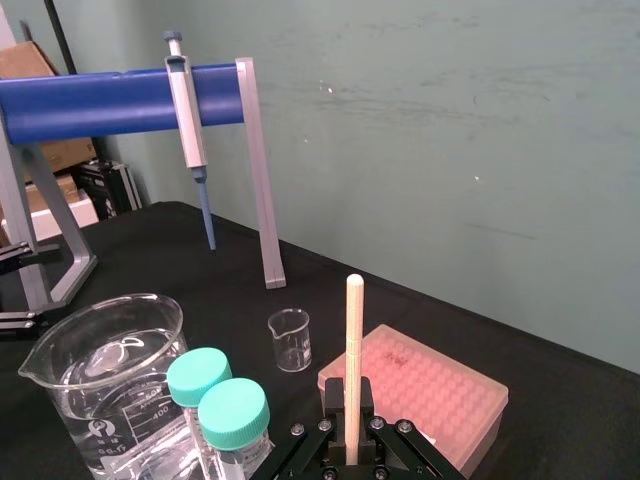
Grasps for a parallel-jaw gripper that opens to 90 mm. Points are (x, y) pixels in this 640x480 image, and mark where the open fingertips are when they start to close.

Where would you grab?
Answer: [[261, 349], [321, 339]]

